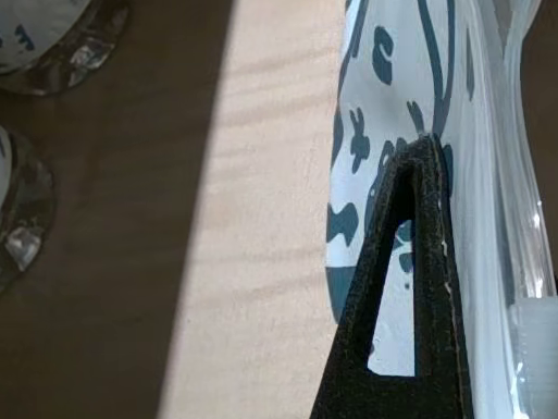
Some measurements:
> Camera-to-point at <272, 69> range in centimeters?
25 cm
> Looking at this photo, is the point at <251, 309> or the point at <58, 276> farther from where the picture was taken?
the point at <58, 276>
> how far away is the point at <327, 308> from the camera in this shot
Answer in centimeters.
21 cm
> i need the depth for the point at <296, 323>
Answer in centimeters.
21 cm
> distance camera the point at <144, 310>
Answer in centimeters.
24 cm
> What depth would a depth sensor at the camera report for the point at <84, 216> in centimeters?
27 cm
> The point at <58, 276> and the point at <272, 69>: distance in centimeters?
10 cm
